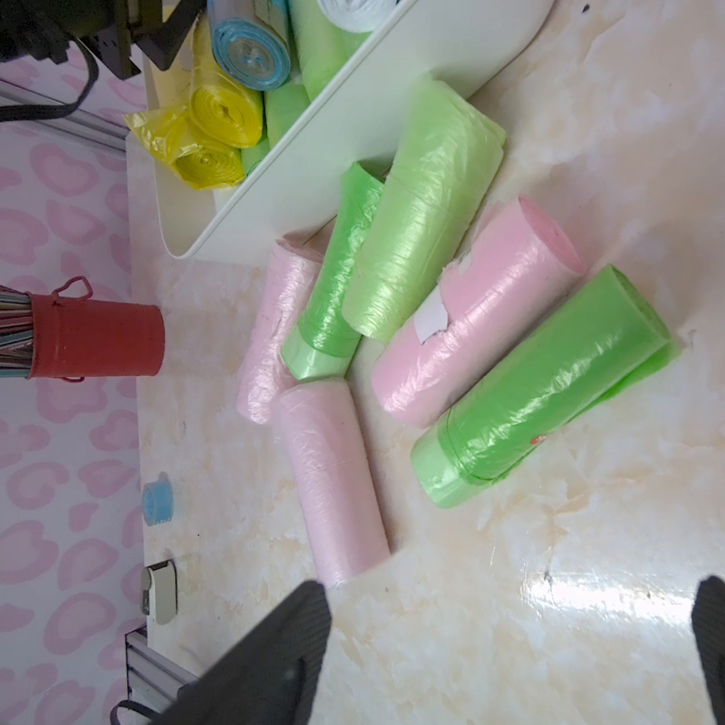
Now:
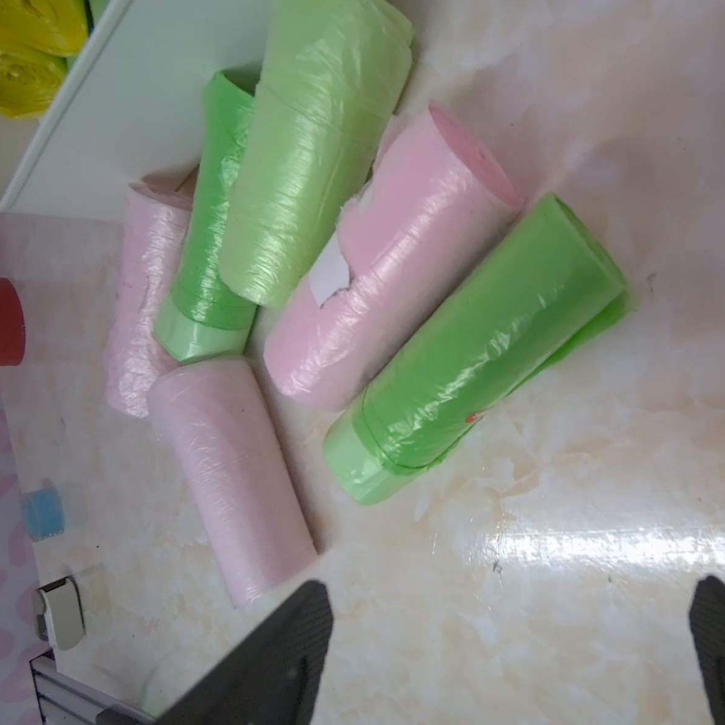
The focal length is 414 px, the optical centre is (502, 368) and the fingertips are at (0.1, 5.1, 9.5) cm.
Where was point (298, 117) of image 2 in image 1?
[416, 200]
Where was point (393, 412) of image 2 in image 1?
[472, 430]
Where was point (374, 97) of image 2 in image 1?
[473, 185]
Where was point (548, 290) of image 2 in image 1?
[604, 340]
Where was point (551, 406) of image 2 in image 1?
[602, 436]
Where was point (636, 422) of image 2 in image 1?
[677, 454]
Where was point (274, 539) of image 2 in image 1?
[358, 535]
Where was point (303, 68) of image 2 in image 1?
[424, 166]
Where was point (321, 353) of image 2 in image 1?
[418, 379]
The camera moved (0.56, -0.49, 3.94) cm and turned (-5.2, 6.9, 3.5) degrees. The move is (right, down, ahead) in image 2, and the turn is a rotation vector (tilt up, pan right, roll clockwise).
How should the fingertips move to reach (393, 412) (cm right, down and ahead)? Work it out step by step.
In image 1: (472, 430)
Lens distortion: small
Without the rotation = (472, 430) rotated by (5.2, -6.9, -3.5) degrees = (424, 396)
Disparity in x = 424 - 393 = 31 px
Pixels from centre = 424 - 502 = -78 px
Depth = (focal length · move right - pixels from centre · move ahead) / disparity = (414 · 0.56 - (-78) · 3.94) / 31 = (231.84 - (-307.32)) / 31 = 539.16 / 31 = 17.4 cm
Right of the camera ≈ -4.6 cm
Down from the camera ≈ 1.7 cm
Offset = (right, down, depth) - fingertips = (-4.6, 1.7, 17.4) - (0.1, 5.1, 9.5) = (-4.7, -3.4, 7.9) cm
Would the fingertips close on that exact spot? no
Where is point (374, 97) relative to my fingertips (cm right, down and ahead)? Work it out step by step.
In image 1: (473, 185)
Lens distortion: small
Without the rotation = (473, 185) rotated by (5.2, -6.9, -3.5) degrees = (407, 138)
Disparity in y = 138 - 97 = 41 px
Pixels from centre = 138 - 368 = -230 px
Depth = (focal length · move down - pixels from centre · move ahead) / disparity = (414 · (-0.49) - (-230) · 3.94) / 41 = (-202.86 - (-906.2)) / 41 = 703.34 / 41 = 17.2 cm
Right of the camera ≈ -5.3 cm
Down from the camera ≈ -10.5 cm
Offset = (right, down, depth) - fingertips = (-5.3, -10.5, 17.2) - (0.1, 5.1, 9.5) = (-5.4, -15.6, 7.7) cm
Would the fingertips close on that exact spot? no
